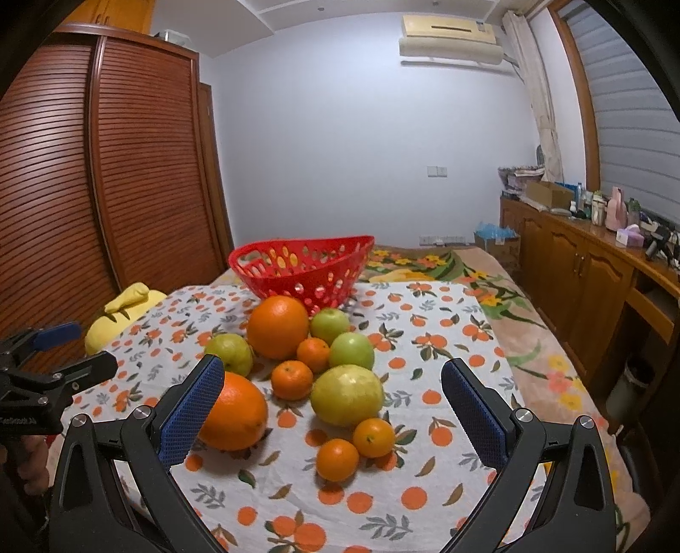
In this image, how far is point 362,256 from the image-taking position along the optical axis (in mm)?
380

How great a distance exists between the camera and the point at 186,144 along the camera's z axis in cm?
110.7

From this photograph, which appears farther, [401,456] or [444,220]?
[444,220]

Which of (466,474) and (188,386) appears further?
(466,474)

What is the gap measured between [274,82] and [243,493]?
2.613m

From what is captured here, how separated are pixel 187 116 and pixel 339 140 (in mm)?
1290

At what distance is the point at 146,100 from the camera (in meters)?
0.748

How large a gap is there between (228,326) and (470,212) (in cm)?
222.7

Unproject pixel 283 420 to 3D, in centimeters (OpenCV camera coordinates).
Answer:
(-5.1, 14.0, 23.5)

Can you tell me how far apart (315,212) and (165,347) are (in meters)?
2.080

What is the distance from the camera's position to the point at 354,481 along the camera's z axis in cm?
16.9

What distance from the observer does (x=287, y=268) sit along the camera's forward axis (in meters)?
0.531

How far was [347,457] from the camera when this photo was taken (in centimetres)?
16.9

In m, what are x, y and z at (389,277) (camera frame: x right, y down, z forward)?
(0.256, -0.022, 1.190)

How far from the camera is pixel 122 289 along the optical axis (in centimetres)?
78.9

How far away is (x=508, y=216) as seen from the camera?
1.749 meters

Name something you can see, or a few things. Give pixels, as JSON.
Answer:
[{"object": "fruits", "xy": [315, 370]}]

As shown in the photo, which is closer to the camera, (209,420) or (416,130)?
(209,420)
